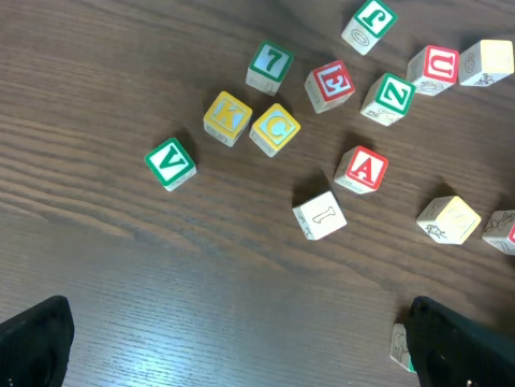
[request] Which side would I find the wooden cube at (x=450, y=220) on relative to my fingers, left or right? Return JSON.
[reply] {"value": "right"}
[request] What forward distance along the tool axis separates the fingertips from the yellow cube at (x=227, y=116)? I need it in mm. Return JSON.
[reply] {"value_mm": 209}
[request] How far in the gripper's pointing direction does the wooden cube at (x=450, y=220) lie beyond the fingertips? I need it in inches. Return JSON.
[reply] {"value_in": 7}
